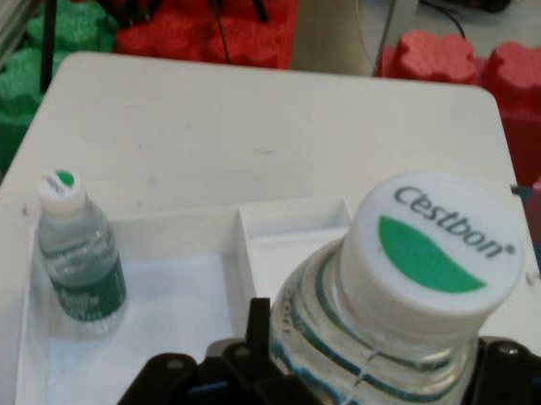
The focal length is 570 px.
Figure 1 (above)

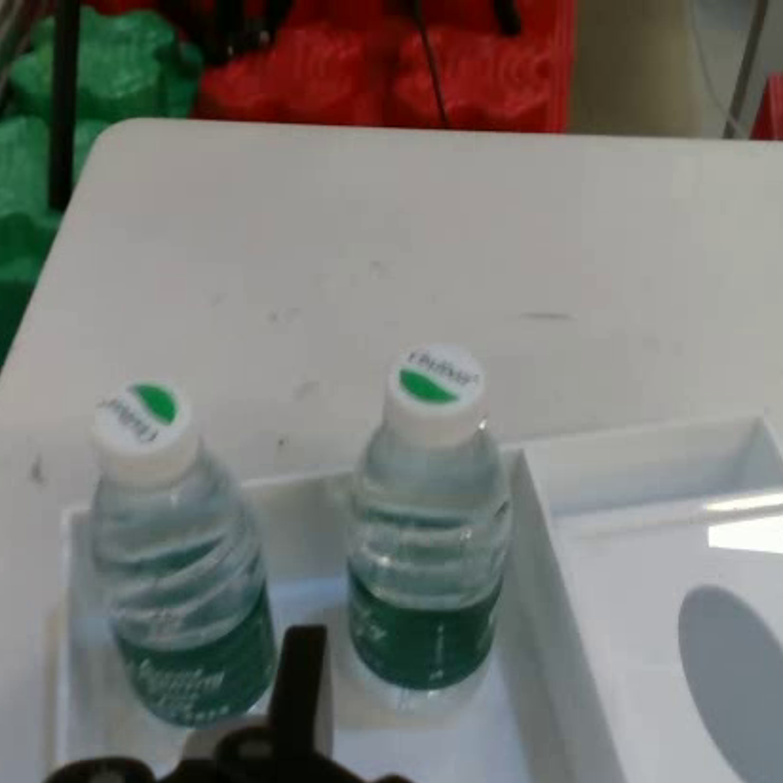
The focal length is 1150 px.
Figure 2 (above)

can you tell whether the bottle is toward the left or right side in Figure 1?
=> left
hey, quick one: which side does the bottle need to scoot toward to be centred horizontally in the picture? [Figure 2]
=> right
